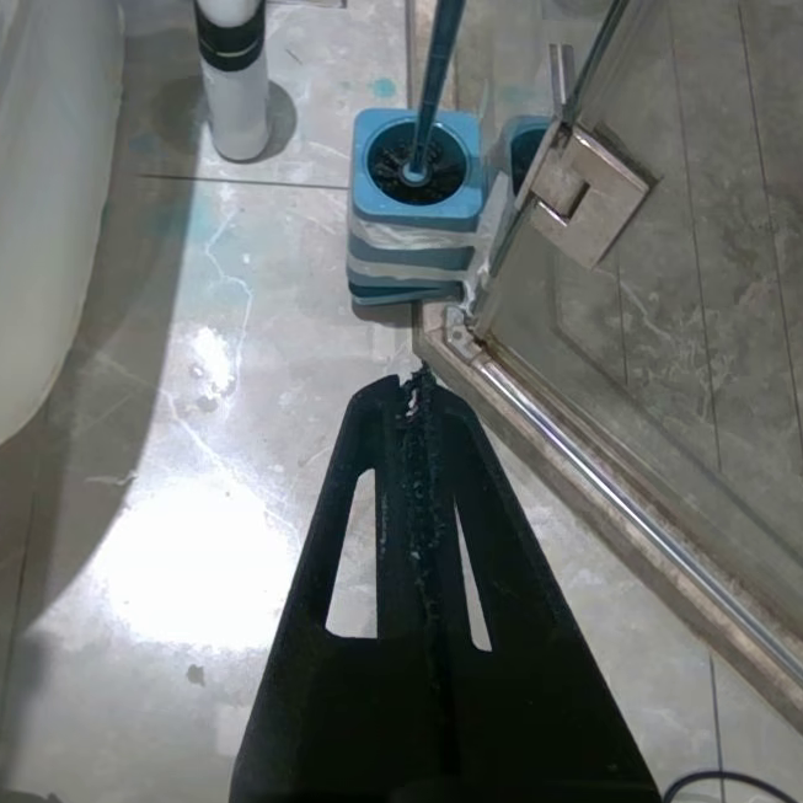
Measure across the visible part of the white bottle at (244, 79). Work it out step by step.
Real size ~ 5.5 cm
Edge pixels: (203, 81), (267, 78)
Apparent size = sqrt((267 - 203)**2 + (81 - 78)**2) = 64 px
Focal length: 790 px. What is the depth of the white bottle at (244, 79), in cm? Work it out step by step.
Depth = focal length * real size / apparent size = 790 * 5.5 / 64 = 67.9 cm
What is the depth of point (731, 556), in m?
0.60
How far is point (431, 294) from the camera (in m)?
0.67
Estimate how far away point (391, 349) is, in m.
0.71
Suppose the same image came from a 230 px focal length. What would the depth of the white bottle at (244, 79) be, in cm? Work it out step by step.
Depth = focal length * real size / apparent size = 230 * 5.5 / 64 = 19.8 cm
